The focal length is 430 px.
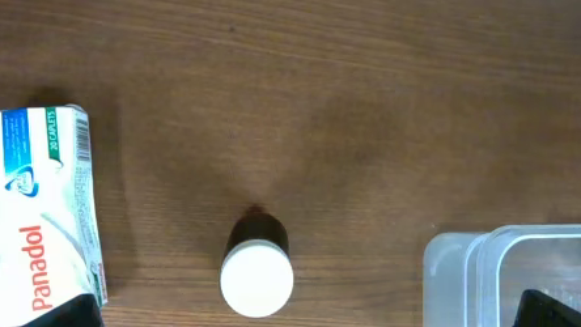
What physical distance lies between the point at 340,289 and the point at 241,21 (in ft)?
0.649

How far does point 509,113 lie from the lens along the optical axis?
31.4 cm

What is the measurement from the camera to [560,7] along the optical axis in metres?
0.328

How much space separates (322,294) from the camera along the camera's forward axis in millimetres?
285

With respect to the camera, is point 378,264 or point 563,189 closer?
point 378,264

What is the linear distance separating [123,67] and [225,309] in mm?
173

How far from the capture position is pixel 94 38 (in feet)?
0.945

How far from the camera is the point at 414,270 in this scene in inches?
11.56

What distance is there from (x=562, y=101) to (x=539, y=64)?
3.4 centimetres

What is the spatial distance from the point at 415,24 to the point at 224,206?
19.3 centimetres

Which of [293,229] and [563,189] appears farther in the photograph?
[563,189]

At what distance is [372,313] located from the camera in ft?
0.943

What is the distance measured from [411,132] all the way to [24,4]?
0.902ft

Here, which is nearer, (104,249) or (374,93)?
(104,249)

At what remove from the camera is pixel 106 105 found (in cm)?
28.4

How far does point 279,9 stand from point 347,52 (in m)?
0.057

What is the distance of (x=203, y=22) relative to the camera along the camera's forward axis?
29.7cm

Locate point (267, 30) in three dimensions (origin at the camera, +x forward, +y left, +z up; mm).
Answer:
(301, 16, 93)

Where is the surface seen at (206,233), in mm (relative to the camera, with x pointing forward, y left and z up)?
(282, 55, -46)

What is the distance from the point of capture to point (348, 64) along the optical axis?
0.999ft

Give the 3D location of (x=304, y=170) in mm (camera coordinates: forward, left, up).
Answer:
(293, -10, -5)
